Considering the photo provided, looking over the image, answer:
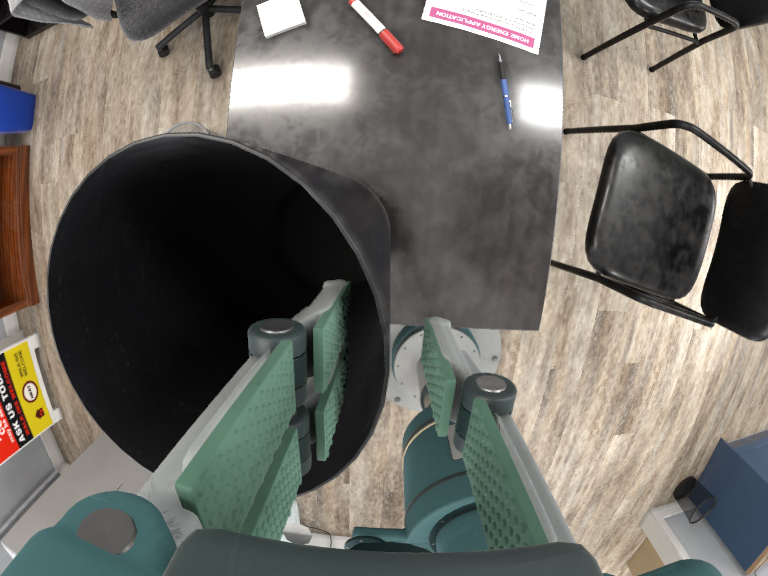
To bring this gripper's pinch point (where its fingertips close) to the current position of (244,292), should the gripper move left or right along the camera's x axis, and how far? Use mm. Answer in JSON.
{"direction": "left", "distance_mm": 177}

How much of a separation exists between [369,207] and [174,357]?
0.685 feet

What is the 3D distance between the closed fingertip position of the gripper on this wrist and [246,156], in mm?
168

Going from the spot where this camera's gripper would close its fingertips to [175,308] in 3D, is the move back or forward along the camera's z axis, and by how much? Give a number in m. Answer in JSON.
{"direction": "forward", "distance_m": 0.122}

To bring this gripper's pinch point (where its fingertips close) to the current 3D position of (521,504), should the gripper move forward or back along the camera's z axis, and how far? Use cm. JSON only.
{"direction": "back", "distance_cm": 10.4}

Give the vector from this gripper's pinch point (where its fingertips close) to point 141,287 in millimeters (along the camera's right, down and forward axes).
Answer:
(-194, -33, 75)

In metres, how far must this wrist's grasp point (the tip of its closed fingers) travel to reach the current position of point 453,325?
0.499

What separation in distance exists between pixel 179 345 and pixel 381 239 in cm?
19.6

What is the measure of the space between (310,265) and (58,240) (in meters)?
0.479

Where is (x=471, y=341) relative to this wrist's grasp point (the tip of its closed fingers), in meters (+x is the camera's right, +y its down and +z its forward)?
(0.320, 0.163, 1.133)

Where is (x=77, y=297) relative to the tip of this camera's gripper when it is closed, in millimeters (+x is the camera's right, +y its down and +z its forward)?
(-194, -27, 1)

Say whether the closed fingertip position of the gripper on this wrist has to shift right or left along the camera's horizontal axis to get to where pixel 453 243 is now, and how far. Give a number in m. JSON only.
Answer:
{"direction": "right", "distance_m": 0.118}

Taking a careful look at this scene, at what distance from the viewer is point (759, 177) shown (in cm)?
121.9

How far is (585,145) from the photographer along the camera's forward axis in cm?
125.6

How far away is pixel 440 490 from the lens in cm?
59.7

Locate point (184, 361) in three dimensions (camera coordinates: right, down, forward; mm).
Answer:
(-170, 63, 276)

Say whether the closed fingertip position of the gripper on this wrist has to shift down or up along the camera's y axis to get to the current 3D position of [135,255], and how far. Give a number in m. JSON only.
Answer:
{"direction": "up", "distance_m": 0.057}

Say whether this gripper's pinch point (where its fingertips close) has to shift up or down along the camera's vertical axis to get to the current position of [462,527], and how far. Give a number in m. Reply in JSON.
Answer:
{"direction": "down", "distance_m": 0.376}

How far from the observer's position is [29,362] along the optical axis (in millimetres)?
1454

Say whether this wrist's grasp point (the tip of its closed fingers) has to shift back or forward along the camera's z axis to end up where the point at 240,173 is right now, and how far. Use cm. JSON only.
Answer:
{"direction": "forward", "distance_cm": 13.0}
